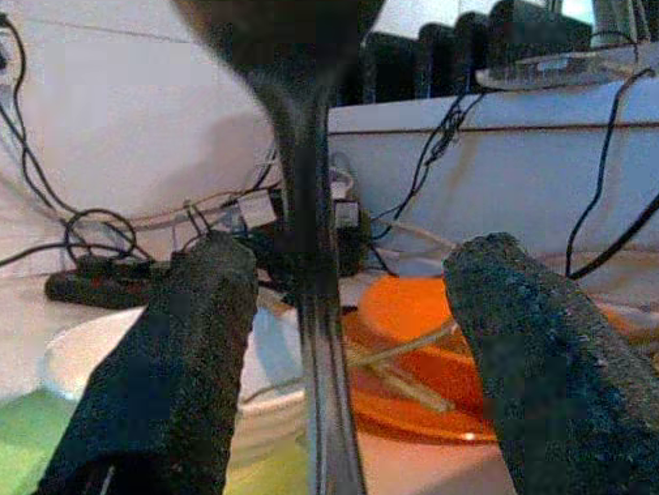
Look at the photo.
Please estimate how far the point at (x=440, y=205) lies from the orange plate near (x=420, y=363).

337 millimeters

